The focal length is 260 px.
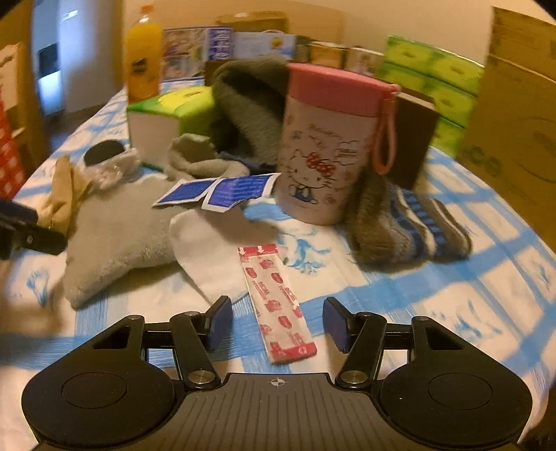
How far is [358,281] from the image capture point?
19.3cm

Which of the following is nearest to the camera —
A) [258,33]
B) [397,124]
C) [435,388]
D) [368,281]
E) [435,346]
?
[435,388]

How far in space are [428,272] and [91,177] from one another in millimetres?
351

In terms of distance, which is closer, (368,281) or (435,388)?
(435,388)

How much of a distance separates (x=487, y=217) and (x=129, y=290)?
450 mm

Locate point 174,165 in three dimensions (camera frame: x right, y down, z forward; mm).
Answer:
(-108, -78, 253)

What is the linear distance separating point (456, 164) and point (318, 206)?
0.420m

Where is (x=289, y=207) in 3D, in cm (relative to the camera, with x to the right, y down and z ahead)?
(1.1, -3.0, 24.1)

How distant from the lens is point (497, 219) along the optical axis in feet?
0.981

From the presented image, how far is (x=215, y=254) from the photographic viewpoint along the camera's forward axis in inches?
7.14

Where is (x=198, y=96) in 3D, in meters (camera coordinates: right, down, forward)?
(-0.093, -0.170, 0.267)

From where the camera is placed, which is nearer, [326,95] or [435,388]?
[435,388]

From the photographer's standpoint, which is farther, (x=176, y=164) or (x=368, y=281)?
(x=176, y=164)

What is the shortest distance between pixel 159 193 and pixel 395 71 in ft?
1.992

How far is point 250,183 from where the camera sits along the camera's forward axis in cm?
18.5

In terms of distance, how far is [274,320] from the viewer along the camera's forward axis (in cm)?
15.9

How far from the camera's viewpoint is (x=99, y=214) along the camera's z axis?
8.14 inches

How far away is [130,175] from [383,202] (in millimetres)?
271

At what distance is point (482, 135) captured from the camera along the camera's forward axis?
37.7 cm

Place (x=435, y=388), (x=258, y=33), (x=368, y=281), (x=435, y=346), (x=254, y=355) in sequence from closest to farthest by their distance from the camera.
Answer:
(x=435, y=388), (x=435, y=346), (x=254, y=355), (x=368, y=281), (x=258, y=33)

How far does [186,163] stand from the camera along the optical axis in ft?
0.824

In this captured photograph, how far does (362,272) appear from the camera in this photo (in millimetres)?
200

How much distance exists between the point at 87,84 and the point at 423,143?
125.39 inches
